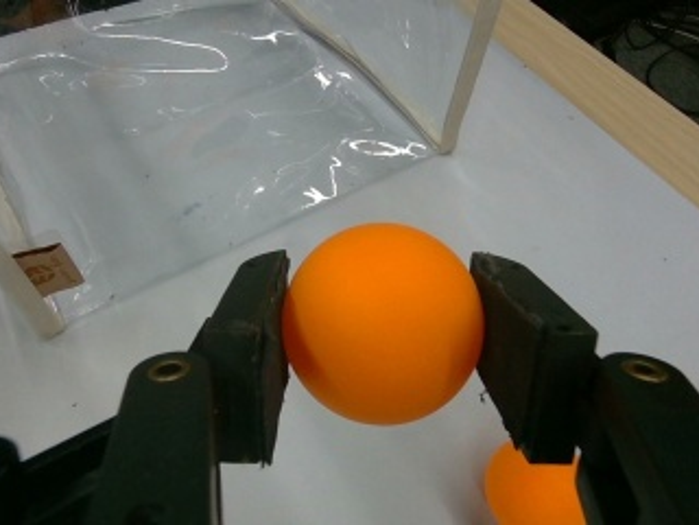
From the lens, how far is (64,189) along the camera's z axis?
26.6cm

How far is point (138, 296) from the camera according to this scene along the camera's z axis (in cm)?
23.6

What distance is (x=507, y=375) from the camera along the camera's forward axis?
3.00 inches

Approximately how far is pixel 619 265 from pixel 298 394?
0.190m

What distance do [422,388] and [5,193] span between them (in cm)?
28.1

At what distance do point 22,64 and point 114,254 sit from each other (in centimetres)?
17.3

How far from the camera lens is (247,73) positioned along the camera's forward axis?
1.064ft

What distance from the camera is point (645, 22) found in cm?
148.9

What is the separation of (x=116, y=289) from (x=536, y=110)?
28.7 cm

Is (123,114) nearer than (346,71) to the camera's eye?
Yes

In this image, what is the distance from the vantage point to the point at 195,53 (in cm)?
33.0

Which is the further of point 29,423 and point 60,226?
point 60,226

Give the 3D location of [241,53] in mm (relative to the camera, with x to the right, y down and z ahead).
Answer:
(-77, -148, 334)

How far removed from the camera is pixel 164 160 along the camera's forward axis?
0.922ft

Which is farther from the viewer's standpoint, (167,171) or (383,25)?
(383,25)

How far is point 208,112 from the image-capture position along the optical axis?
0.303 metres

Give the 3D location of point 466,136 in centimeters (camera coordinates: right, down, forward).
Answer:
(7.6, -8.2, 30.9)
